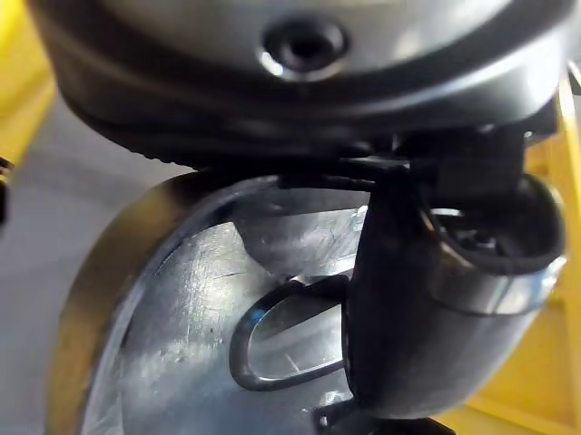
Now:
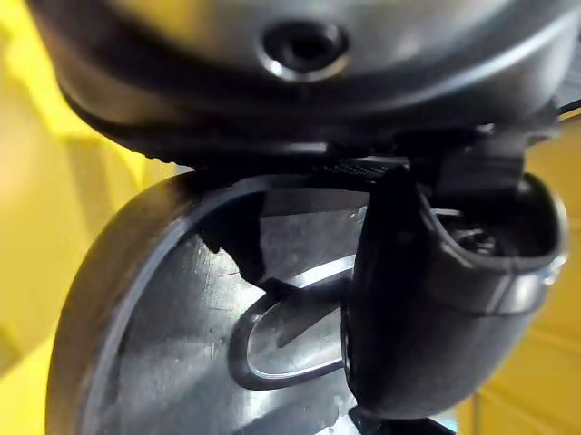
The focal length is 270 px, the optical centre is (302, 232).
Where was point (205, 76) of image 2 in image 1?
on the gripper
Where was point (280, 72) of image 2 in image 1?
moved
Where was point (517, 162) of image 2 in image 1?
on the gripper
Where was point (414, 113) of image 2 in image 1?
on the gripper
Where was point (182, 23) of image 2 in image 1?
moved
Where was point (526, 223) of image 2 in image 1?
on the gripper
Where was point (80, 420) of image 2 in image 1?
on the gripper
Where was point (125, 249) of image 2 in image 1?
on the gripper
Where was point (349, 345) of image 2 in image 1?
on the gripper
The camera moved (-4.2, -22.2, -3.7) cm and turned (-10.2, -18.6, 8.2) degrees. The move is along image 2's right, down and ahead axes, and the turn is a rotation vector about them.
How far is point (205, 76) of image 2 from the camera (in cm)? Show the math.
Same point in image 1: it moves with the camera, so can't triangulate
Depth ≈ 5.0 cm
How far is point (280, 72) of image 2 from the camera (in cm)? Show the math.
Same point in image 1: it moved, so can't triangulate
Depth ≈ 4.9 cm
